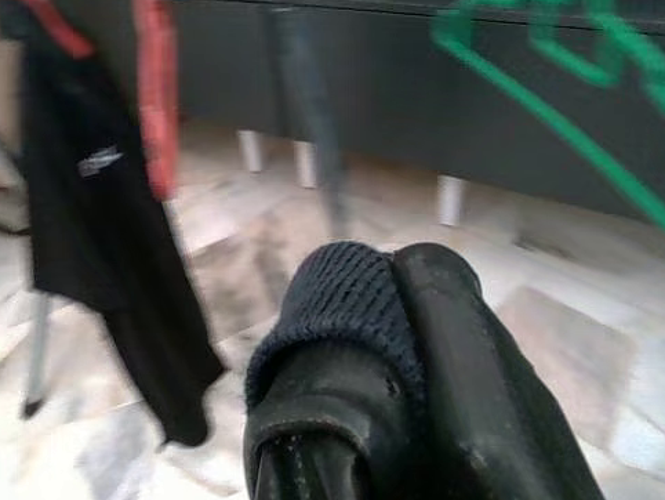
Question: Camera distance of the spot at pixel 48,485? Give it in centimetres.
Answer: Around 95.7 centimetres

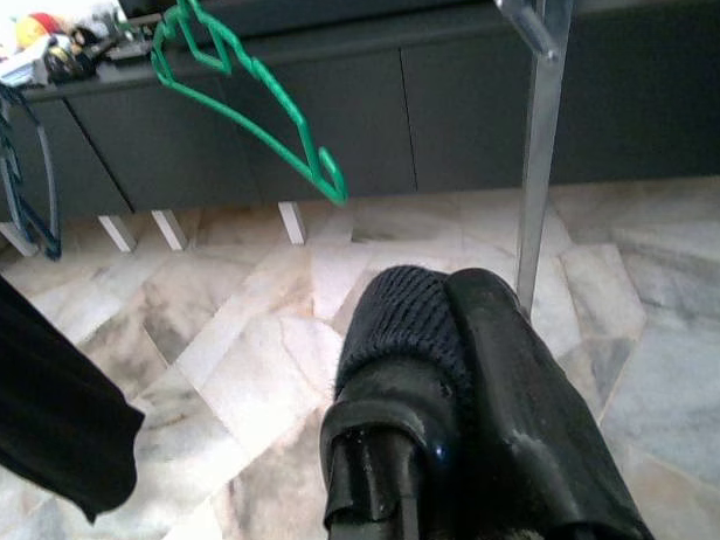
Question: Camera distance of the spot at pixel 711,239? Give it in centimetres.
Answer: Around 108.4 centimetres

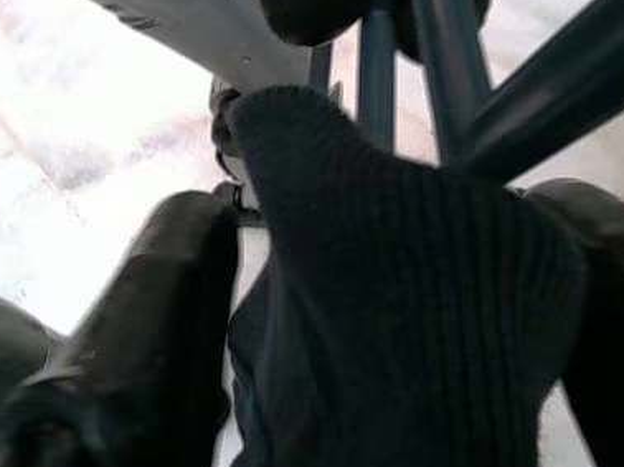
Question: Camera distance of the spot at pixel 611,254? Give it in centimetres.
Answer: Around 7.3 centimetres

